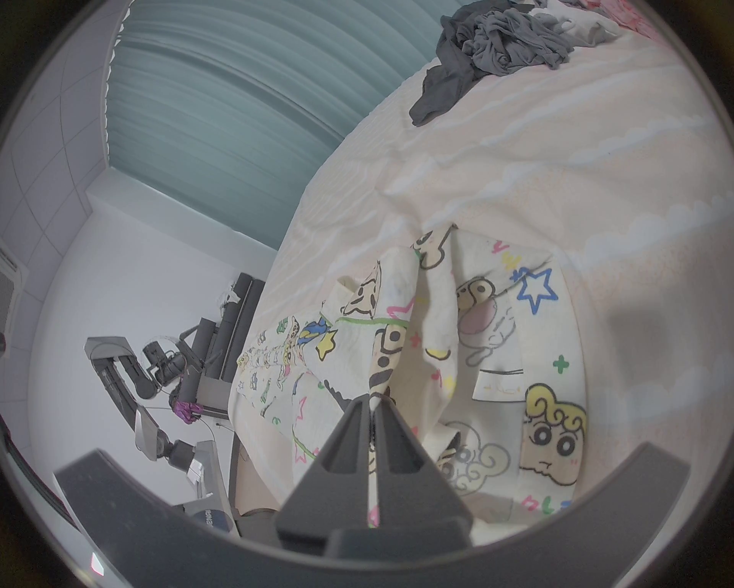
If I'm looking through this camera, how far away is the point at (x=229, y=269) (cm)? Digits only.
199
Of the point at (x=218, y=376) and the point at (x=467, y=324), which sits deeper in the scene?
point at (x=218, y=376)
So how far away from us is the point at (x=542, y=238) in this picture (cm)? Digits only.
9
Could you estimate how far the point at (x=199, y=175) is from the camera (cm)? Digits only.
139
Ranking the point at (x=410, y=301) and the point at (x=309, y=143) by distance from the camera, which comes out farther?
point at (x=309, y=143)
Distance of the point at (x=467, y=324) relative to the point at (x=542, y=238) (cm)? Digits only.
7
